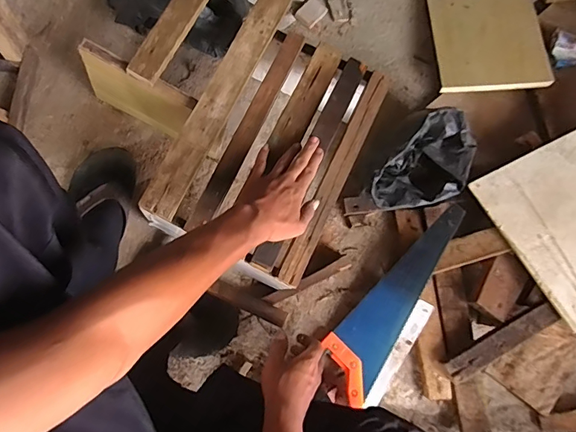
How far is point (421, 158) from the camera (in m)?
0.709
